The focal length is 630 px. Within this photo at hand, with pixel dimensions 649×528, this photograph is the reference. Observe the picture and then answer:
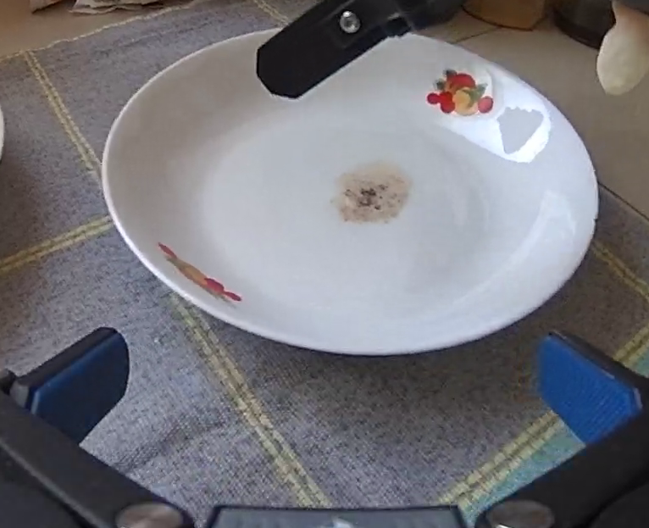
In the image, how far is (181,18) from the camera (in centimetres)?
35.6

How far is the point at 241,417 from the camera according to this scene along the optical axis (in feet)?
0.63

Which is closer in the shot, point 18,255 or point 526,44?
point 18,255

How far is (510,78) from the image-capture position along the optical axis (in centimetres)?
25.5

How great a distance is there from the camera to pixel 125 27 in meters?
0.34

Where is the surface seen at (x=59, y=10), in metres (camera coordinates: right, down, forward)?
(-0.176, -0.161, 0.369)

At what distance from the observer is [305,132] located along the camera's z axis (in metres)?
0.28

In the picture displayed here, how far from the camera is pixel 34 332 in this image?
204 millimetres

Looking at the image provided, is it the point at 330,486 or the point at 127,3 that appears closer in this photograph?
the point at 330,486

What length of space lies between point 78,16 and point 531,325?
32.7 centimetres

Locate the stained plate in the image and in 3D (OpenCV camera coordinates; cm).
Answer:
[352,201], at (1.1, -2.5, 25.1)

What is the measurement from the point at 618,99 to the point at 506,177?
13.0 cm

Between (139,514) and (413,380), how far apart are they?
0.481 ft

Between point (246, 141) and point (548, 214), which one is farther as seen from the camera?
point (246, 141)

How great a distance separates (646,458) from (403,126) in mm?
227

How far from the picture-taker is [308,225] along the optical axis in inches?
9.50

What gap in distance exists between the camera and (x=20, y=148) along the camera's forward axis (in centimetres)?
26.8

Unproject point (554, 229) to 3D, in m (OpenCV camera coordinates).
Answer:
(0.082, -0.011, 0.216)
